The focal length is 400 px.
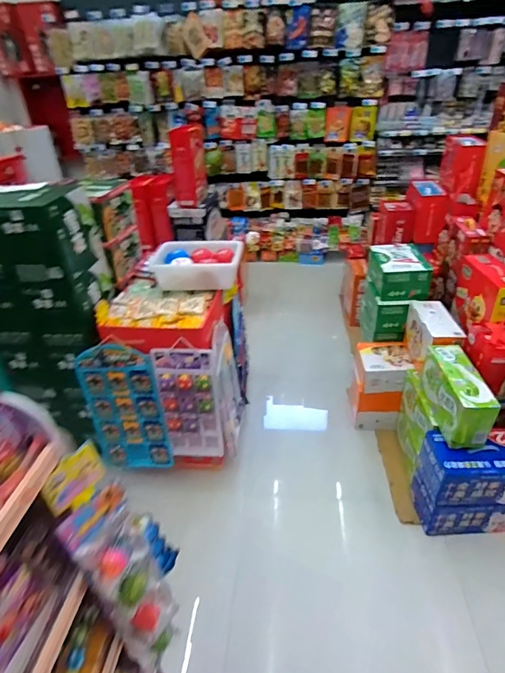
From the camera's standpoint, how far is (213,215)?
261.8cm

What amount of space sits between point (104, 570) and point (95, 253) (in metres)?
1.19

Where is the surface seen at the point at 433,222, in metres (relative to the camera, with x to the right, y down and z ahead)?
(0.975, -0.616, 2.165)

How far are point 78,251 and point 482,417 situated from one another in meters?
1.46

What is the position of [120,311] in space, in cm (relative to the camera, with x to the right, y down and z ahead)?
(-51.3, -9.6, 154.2)

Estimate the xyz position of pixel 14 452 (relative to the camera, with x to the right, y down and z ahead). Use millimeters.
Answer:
(-308, 149, 509)

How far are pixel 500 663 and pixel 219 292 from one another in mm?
2044

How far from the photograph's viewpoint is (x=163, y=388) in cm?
149.4

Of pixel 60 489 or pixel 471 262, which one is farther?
pixel 471 262

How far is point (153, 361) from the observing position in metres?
1.46

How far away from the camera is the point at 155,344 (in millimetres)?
1480

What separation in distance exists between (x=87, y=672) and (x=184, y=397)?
0.88 meters

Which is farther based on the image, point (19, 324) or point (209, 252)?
point (209, 252)

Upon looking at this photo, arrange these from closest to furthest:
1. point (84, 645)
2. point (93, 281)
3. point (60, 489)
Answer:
point (60, 489)
point (84, 645)
point (93, 281)

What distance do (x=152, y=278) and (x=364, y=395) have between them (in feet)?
3.55

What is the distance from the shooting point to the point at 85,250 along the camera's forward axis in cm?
145.7

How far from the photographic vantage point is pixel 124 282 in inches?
67.07

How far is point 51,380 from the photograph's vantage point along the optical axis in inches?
64.41

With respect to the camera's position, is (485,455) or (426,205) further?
(426,205)

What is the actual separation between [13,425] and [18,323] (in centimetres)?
116.4

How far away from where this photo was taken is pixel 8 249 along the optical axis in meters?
1.39

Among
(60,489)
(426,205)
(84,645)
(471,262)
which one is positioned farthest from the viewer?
(426,205)

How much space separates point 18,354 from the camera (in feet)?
5.08
